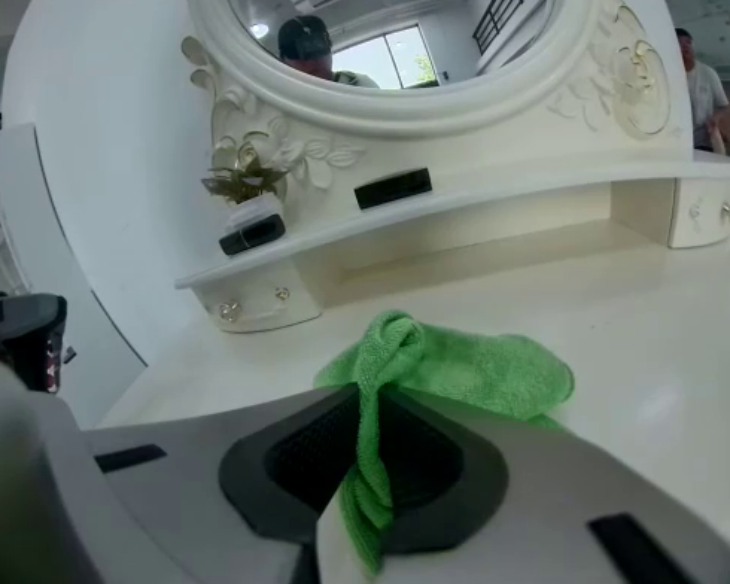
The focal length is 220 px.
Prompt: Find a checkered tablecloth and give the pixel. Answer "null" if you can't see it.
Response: null

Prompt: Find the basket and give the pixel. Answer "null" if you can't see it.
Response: null

Prompt: How far is point (444, 207) from me, looking through this camera in metres? Tell me briefly.
Response: Approximately 0.146 m.

Prompt: At which pixel can you see a small plant, and how far away, in metres? Answer "null" if you can't see it.
Response: (246, 170), 0.206 m

